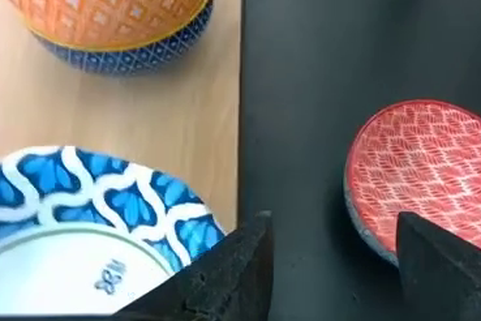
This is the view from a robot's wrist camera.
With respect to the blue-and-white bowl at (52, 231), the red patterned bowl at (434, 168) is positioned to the right in the frame.
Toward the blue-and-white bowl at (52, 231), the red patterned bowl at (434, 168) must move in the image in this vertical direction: down.
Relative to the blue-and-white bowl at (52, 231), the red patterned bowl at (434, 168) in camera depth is farther.
